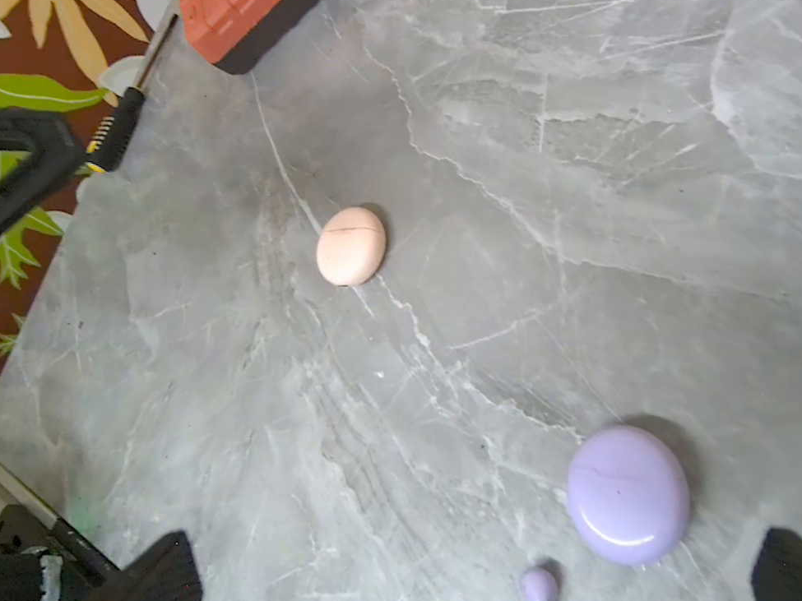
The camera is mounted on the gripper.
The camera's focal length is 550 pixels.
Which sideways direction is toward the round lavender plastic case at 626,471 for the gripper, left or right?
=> Right
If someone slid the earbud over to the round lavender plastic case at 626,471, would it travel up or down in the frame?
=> Up
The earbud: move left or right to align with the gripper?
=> Left
